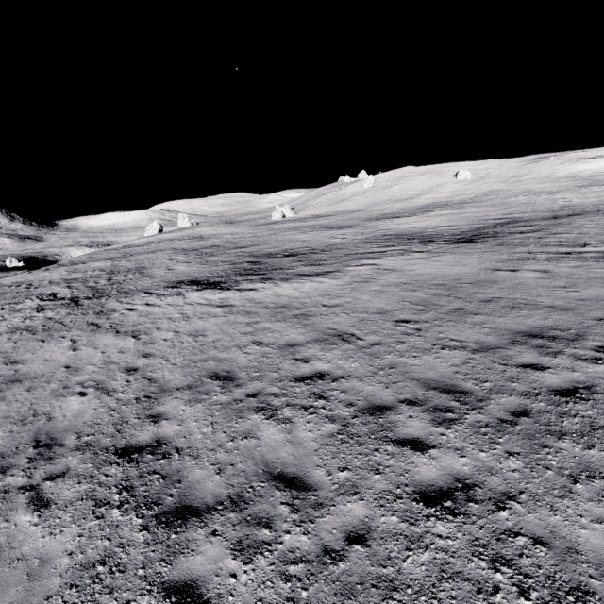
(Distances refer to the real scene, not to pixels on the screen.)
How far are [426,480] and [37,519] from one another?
254 inches

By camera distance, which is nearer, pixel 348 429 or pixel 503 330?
pixel 348 429

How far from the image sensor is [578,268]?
1406 cm

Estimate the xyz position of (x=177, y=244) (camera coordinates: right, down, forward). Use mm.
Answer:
(-20187, -9288, 49125)

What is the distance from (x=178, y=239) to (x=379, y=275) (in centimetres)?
4940

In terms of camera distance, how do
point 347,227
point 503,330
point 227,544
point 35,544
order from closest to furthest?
1. point 227,544
2. point 35,544
3. point 503,330
4. point 347,227

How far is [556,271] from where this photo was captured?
1405cm

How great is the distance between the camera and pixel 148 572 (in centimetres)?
408

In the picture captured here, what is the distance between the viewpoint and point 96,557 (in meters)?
4.34

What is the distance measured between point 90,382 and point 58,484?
4.23 m

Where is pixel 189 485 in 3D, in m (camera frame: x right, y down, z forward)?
(-1.99, 3.23, 5.32)

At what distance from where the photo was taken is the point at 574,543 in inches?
150

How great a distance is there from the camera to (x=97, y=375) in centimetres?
972

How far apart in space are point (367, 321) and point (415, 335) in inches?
78.3

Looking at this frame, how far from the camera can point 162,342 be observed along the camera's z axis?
11695 mm

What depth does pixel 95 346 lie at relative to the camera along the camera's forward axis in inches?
475

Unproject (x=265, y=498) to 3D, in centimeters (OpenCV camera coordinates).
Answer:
(-59, 319, 490)

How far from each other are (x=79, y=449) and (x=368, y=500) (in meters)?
6.11

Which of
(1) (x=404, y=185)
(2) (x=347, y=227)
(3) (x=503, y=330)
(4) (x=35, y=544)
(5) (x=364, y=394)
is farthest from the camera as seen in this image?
(1) (x=404, y=185)

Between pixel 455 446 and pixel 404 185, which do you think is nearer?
pixel 455 446

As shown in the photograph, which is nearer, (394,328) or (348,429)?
(348,429)

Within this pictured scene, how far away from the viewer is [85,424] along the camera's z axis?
289 inches

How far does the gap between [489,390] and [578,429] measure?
5.13 feet
